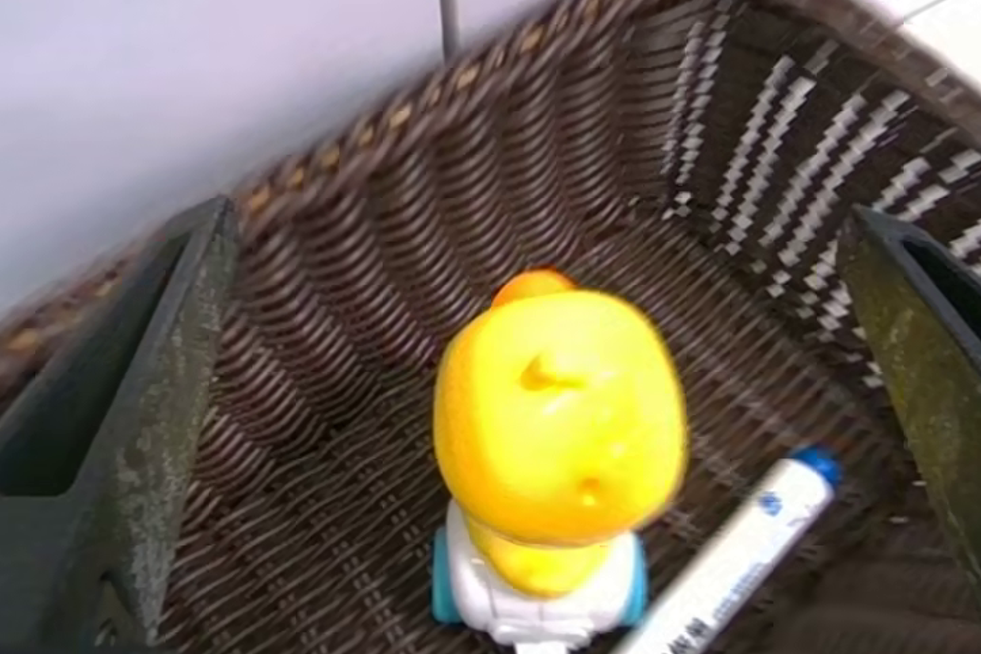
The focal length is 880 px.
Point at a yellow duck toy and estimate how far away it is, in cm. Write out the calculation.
Location: (556, 392)
Opposite edges: (441, 471), (682, 473)
Size in the image = √((682 − 441)² + (473 − 471)²) = 241 px
True size ≈ 4.7 cm
Depth = focal length × true size / size in the image = 880 × 4.7 / 241 = 17.2 cm
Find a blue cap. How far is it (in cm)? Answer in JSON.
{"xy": [810, 457], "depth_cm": 24.8}
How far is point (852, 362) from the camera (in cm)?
28.2
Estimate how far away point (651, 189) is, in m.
0.311
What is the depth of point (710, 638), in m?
0.231
